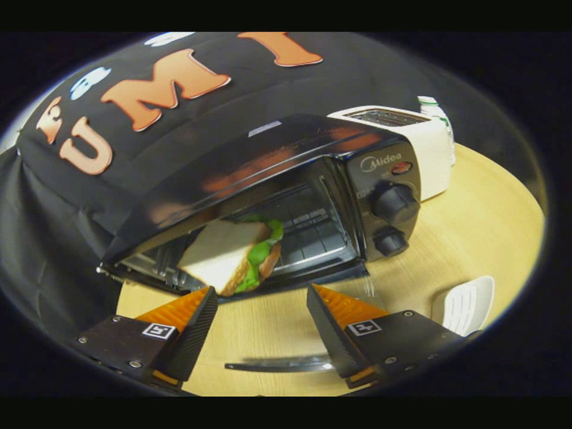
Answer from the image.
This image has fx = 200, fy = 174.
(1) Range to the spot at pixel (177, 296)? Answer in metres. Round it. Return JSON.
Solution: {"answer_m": 0.29}
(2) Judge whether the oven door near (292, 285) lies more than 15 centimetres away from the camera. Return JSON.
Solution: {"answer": true}
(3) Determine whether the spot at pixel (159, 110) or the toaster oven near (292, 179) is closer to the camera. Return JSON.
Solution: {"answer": "toaster oven near (292, 179)"}
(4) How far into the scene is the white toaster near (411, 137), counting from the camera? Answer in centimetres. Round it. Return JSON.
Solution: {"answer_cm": 18}
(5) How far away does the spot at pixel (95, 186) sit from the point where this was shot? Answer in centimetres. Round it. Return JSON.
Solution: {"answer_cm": 52}
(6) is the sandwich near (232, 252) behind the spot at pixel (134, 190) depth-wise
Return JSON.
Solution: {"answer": false}
